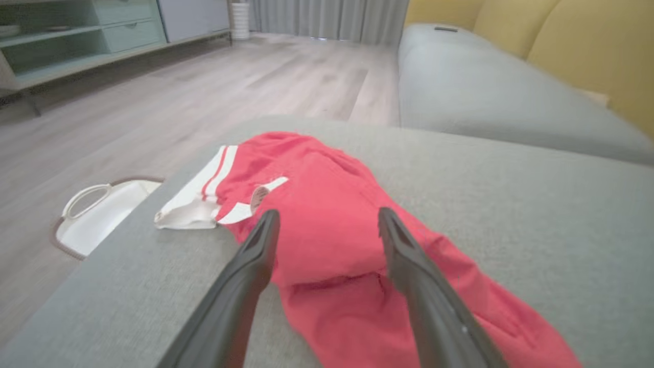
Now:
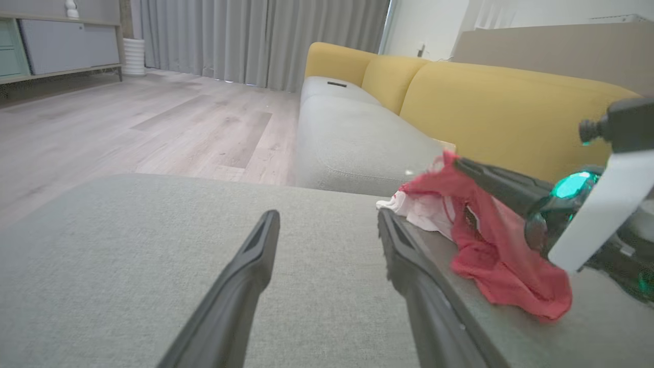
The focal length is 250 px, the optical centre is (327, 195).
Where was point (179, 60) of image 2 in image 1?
[278, 20]
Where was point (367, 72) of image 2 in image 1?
[481, 12]
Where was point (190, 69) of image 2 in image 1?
[287, 29]
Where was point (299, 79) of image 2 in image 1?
[396, 30]
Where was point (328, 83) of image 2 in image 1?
[435, 29]
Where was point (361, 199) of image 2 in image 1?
[507, 146]
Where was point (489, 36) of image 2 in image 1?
out of view
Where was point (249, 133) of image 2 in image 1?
[347, 89]
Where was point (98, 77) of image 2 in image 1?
[213, 43]
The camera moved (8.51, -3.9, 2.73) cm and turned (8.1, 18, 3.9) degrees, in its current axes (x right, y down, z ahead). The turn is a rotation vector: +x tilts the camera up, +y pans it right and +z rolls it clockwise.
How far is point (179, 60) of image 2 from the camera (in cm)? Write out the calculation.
In image 1: (278, 20)
Lens distortion: small
With the camera's turn undone = (278, 20) rotated by (-8.1, -18, -3.9) degrees = (185, 57)
Parallax in x = 185 - 179 = 6 px, too small to triangulate
Depth ~ 319.7 cm
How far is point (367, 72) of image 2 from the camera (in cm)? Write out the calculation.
In image 1: (481, 12)
Lens distortion: too large to triangulate
Depth ~ 254.3 cm
